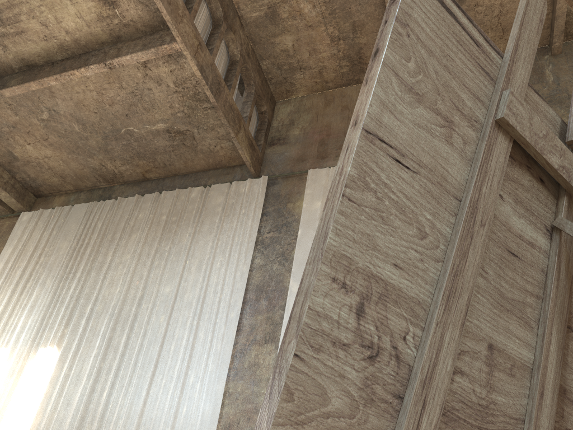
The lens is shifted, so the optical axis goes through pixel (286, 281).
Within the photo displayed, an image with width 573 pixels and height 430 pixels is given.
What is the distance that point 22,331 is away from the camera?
11.4 meters

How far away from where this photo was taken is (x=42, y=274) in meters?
12.3

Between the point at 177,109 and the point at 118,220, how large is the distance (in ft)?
10.6

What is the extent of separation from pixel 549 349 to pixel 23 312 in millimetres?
12948

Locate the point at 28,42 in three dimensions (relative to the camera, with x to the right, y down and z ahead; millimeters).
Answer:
(-5240, -4841, 9978)

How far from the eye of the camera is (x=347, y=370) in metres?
0.45

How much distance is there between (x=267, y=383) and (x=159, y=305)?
3.12 metres

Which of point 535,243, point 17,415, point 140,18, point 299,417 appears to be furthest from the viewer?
point 17,415

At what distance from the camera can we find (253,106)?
11.6 m

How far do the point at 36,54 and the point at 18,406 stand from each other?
7.31 metres

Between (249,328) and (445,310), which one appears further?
(249,328)

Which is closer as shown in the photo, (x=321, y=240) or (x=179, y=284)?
(x=321, y=240)

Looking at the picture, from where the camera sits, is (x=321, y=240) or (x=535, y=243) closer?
(x=321, y=240)

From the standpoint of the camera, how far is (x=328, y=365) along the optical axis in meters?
0.44

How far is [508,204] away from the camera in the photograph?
620 millimetres

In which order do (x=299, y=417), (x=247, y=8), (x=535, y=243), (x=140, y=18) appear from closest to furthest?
(x=299, y=417)
(x=535, y=243)
(x=140, y=18)
(x=247, y=8)

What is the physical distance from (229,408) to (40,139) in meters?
8.59

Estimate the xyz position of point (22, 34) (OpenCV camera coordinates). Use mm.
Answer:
(-5285, -4936, 9829)

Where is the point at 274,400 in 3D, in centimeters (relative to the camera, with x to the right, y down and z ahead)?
(-1, 10, 41)

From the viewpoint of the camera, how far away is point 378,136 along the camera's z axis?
0.50m

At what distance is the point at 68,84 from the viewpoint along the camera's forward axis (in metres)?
10.8

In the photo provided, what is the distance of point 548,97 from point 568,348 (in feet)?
36.9

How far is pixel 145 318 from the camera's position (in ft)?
33.9
